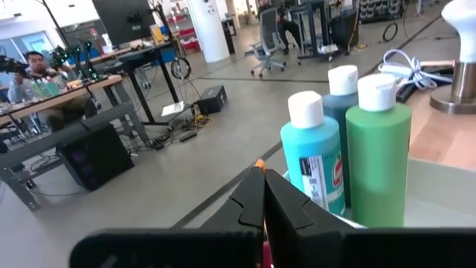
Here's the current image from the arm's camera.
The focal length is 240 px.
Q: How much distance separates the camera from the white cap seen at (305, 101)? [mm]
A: Approximately 190 mm.
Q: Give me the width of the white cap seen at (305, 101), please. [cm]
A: Approximately 2.6 cm.
